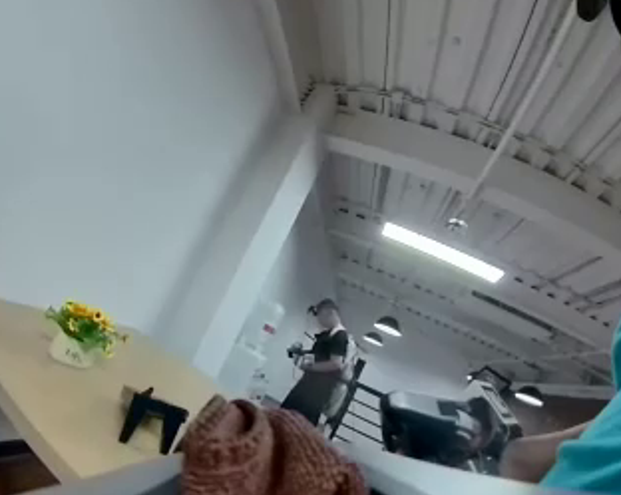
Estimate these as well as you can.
**From the viewpoint of this shot, is point (245, 227) under 1m away? Yes or no?**
No.

**Distance of point (542, 299) from the lens? Answer in meters.**
3.45

**the depth at point (472, 177)? Answer in meters.**
2.07

**is point (391, 336) closer than 8m to the camera
Yes or no?**
Yes.

**Estimate the distance from the camera to point (375, 82). Answer in meters.**
2.11

**I want to know how far point (476, 239) is from the camera. Answer in meters.**
3.26

**What's the z-distance of point (383, 219) from the camera? Answer in meters.**
3.89

